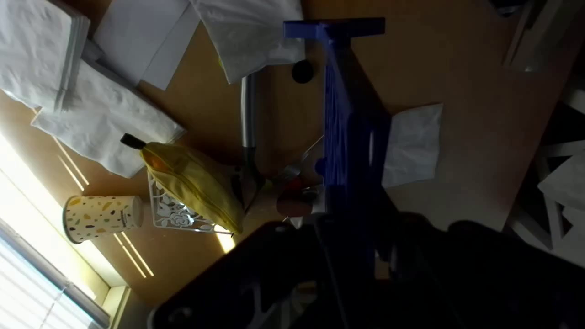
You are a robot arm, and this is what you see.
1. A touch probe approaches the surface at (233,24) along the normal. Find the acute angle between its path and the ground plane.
60°
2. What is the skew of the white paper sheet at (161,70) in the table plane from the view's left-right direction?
51°
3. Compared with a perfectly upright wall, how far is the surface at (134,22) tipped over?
89°
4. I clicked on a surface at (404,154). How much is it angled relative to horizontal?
1°
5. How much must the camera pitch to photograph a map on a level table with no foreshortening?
41°
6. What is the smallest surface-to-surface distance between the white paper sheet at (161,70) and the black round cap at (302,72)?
0.137 m
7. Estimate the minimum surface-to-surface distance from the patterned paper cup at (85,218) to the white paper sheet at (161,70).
0.224 m
